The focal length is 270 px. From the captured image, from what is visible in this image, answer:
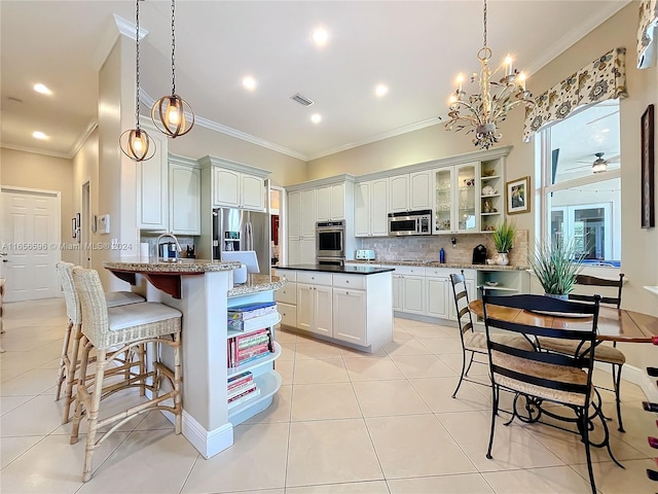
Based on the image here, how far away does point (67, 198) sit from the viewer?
595 centimetres

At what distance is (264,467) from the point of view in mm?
1434

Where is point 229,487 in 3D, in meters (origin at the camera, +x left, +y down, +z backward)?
(0.48, 1.16, -1.31)

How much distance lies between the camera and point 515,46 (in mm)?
2949

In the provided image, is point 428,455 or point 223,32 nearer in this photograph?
point 428,455

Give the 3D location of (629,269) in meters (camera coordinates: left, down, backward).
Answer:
(-2.53, 0.19, -2.28)

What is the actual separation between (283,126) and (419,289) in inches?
143

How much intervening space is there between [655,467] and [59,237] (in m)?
8.97

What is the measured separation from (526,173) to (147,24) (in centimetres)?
444

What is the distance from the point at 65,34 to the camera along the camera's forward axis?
2.66m

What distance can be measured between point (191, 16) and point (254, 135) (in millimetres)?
2795

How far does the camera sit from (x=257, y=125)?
189 inches

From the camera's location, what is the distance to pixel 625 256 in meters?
2.31

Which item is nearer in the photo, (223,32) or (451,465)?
(451,465)

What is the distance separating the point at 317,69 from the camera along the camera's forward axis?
326cm

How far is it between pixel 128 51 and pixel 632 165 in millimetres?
4609

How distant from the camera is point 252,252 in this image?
3557 mm

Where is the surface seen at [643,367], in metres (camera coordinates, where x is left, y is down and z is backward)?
(-2.55, 0.98, -2.20)

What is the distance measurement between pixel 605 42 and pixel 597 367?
302 cm

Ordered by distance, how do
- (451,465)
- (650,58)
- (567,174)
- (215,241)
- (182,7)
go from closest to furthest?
(451,465) < (650,58) < (182,7) < (567,174) < (215,241)

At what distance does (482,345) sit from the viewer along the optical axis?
201cm

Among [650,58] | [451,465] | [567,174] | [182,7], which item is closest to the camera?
[451,465]

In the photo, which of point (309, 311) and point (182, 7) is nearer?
point (182, 7)
